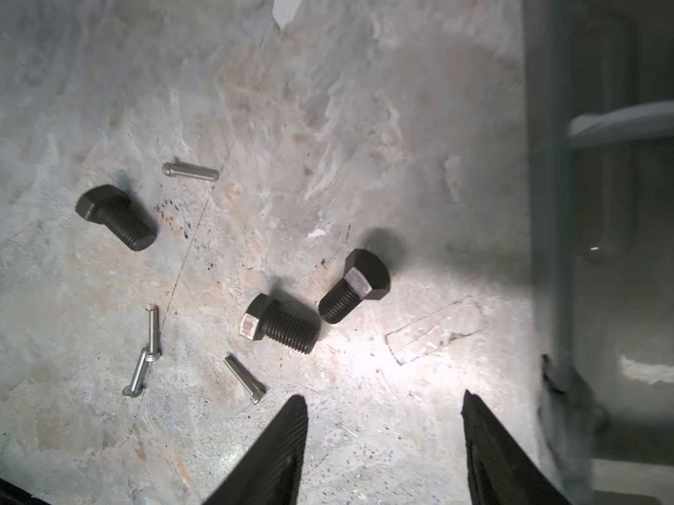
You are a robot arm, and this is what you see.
Query: If the photo were rotated a quarter turn clockwise, would the thin silver screw near (x=153, y=351) end up nearer the bottom or top?
Result: top
Query: If a plan requires the thin silver screw near (x=153, y=351) to be left of the gripper in the camera view, is that requirement met?
Result: yes
